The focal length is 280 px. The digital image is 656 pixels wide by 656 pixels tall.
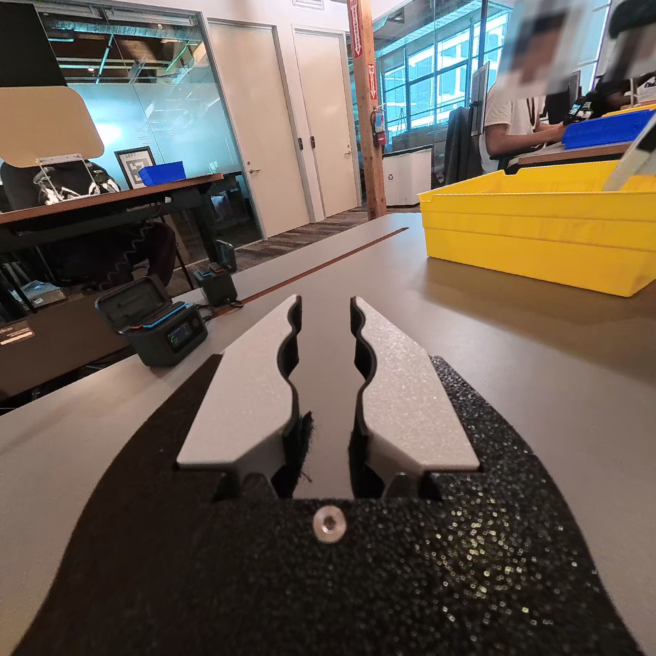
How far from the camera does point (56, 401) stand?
1.010 ft

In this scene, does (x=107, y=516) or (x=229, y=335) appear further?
(x=229, y=335)

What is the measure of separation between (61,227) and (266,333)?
159.8cm

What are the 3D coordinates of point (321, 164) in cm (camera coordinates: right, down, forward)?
(-9.6, -261.1, 453.1)

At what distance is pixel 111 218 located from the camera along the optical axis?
128.2cm

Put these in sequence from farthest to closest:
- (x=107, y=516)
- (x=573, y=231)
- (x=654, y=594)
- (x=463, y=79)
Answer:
(x=463, y=79)
(x=573, y=231)
(x=654, y=594)
(x=107, y=516)

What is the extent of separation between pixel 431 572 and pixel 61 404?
1.310 feet

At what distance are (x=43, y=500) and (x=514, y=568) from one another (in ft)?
0.963

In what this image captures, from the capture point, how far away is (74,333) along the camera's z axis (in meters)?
0.411

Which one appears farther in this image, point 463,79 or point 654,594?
point 463,79

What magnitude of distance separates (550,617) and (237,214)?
447.4cm

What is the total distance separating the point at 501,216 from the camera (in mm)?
350

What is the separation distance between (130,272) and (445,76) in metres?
5.935

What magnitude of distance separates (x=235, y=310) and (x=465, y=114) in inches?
86.81

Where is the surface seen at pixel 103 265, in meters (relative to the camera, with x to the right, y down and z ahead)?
(-1.068, -0.298, 1.347)

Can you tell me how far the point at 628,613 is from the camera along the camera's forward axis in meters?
0.111

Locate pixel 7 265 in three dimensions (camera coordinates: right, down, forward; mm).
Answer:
(-3056, -593, 2691)

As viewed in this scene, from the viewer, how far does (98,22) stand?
2631 mm

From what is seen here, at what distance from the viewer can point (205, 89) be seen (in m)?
3.315

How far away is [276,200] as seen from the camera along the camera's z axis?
4214 mm

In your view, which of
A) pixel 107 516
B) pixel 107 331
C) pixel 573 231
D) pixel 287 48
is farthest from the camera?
pixel 287 48

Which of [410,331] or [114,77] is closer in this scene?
[410,331]

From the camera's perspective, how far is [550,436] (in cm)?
17.9
